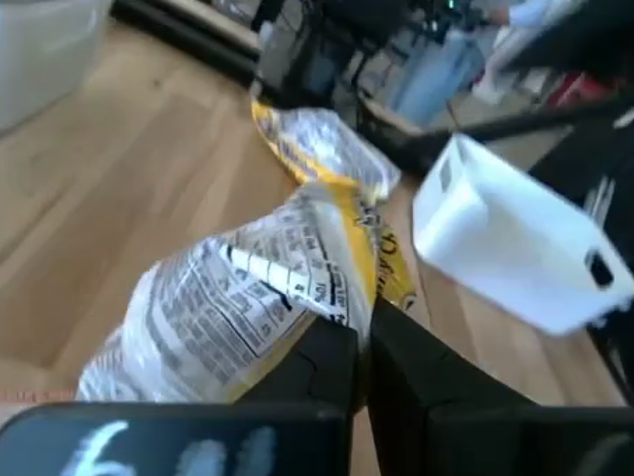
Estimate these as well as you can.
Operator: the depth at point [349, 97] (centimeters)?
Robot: The depth is 52.7 cm.
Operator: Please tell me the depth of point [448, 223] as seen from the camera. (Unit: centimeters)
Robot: About 38.9 cm from the camera.
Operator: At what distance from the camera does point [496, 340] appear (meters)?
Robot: The camera is 0.381 m from point [496, 340].
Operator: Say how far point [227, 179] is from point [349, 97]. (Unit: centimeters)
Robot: Looks like 23.4 cm.
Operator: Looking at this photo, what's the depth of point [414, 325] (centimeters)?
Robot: Maybe 8.6 cm.
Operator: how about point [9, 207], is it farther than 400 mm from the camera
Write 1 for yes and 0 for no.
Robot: 0
